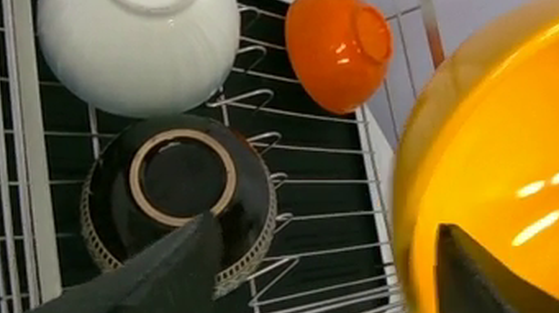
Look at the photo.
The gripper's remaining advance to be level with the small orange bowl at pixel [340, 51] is 33.8 cm.
